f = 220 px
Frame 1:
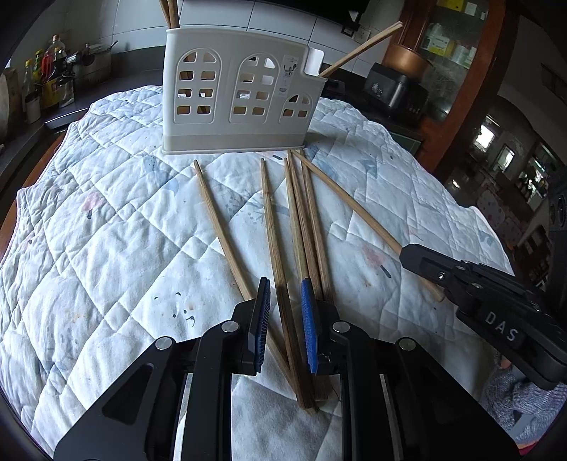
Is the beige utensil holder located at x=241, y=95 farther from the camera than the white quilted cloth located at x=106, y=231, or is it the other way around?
The beige utensil holder

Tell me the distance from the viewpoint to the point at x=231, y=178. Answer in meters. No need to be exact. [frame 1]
0.21 m

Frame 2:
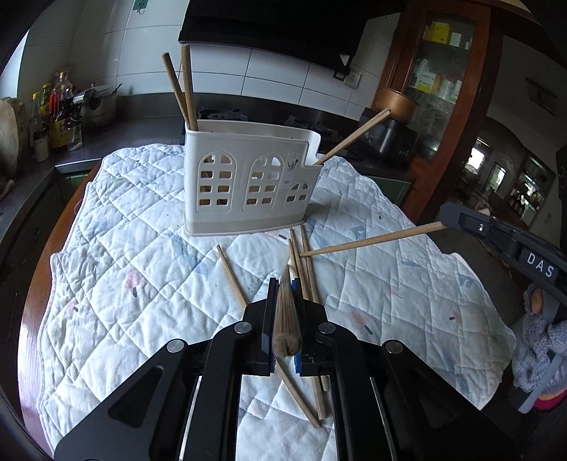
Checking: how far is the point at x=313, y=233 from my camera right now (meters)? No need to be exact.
0.36 m

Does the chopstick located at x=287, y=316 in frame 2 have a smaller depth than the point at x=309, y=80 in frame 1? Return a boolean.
True

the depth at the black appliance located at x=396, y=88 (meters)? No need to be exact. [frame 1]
0.74 m

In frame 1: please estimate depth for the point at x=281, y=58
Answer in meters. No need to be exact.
0.18 m

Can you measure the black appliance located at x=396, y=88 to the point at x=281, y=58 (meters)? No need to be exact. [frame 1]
0.88 m

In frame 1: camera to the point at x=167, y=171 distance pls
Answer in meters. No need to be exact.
0.20 m

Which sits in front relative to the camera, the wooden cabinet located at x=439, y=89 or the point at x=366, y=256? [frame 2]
The point at x=366, y=256

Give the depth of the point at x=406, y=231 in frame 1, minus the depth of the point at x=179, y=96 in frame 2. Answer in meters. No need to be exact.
0.07 m

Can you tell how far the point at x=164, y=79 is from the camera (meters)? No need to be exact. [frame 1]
0.15 m

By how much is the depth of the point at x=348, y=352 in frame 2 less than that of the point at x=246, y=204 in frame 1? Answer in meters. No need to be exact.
0.13 m

